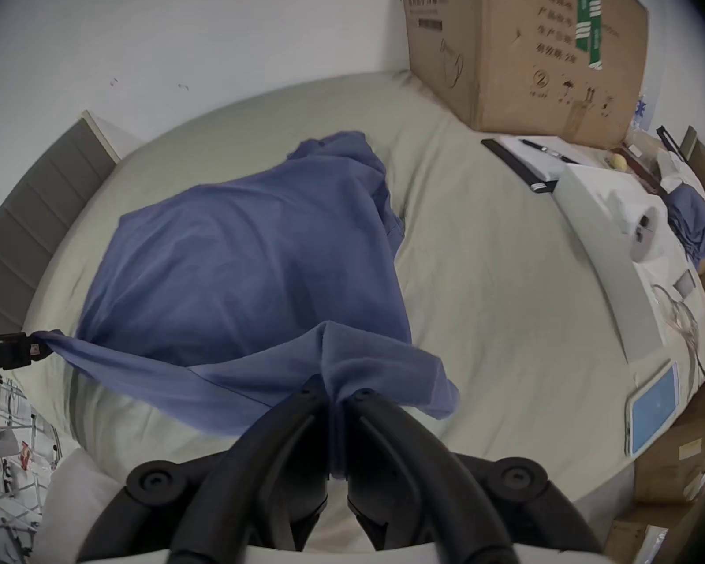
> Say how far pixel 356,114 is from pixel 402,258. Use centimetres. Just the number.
42.3
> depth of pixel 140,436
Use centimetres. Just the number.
19.0
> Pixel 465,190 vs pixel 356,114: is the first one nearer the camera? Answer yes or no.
Yes.
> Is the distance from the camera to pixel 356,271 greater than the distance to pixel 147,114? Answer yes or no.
No.
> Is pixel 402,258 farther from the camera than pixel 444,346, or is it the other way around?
pixel 402,258
